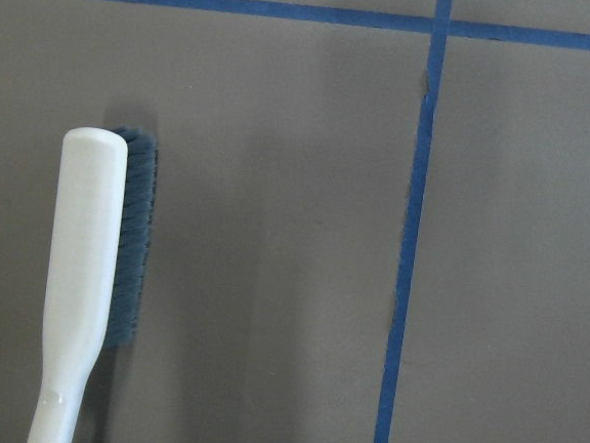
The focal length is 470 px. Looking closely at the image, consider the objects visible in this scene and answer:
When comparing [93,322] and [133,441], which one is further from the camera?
[133,441]

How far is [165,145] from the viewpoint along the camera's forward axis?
0.333 metres

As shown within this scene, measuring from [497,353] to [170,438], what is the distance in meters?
0.238

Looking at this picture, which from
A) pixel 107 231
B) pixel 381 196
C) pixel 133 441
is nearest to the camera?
pixel 107 231

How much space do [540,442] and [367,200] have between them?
0.201 m

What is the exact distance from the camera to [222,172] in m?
0.330

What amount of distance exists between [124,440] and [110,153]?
0.211 metres

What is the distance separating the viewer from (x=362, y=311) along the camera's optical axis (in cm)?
32.5

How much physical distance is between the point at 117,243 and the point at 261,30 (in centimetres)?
17.0

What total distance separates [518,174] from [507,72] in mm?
67

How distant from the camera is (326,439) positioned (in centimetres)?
33.3

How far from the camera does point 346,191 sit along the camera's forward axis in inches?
12.65

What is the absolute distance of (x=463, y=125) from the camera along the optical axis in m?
0.310

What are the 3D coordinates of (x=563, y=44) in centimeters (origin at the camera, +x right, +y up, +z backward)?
(17.4, 11.4, -30.0)

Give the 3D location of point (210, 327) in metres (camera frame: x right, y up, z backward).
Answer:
(-0.060, -0.075, -0.338)

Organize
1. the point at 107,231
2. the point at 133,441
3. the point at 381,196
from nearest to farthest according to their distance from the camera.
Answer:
the point at 107,231 < the point at 381,196 < the point at 133,441

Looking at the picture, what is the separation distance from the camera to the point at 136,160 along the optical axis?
0.326 m

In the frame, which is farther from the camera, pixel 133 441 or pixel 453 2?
pixel 133 441

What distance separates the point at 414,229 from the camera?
318 mm

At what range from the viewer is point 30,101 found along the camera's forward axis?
1.123 feet

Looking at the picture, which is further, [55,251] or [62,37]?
[62,37]

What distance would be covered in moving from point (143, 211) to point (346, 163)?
5.68 inches

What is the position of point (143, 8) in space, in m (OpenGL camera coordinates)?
(-0.105, 0.147, -0.329)
